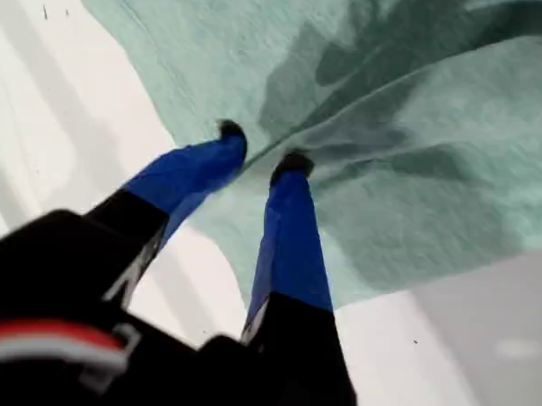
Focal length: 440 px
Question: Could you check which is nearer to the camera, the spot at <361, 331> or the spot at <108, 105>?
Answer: spot at <361, 331>

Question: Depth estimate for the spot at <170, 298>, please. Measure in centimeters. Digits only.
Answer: 31.3

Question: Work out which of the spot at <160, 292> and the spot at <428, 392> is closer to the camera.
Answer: spot at <428, 392>

